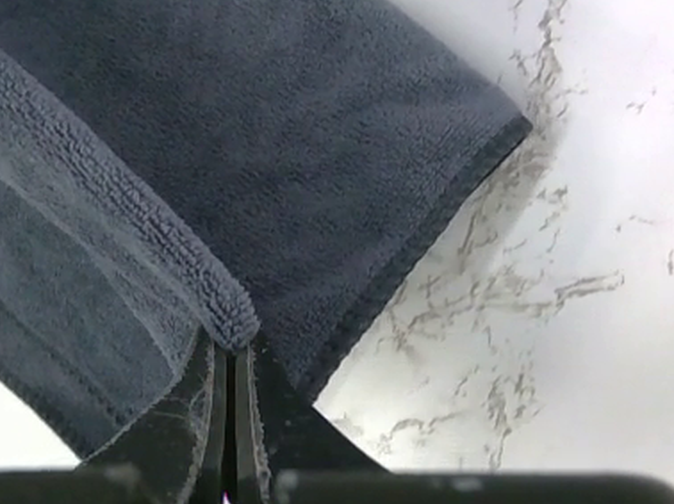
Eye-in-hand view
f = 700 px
How far does point (61, 317) lie from the point of view of this shot (cm)? Answer in a sentence.
I'd say 22.5 centimetres.
Need to know how much deeper point (29, 433) is than point (430, 150). (in cm) Answer in a sentence.
That's about 3.3 centimetres.
Quick one: depth of point (386, 344) (cm)? Answer in a sentence.
It's about 22.2 centimetres away.
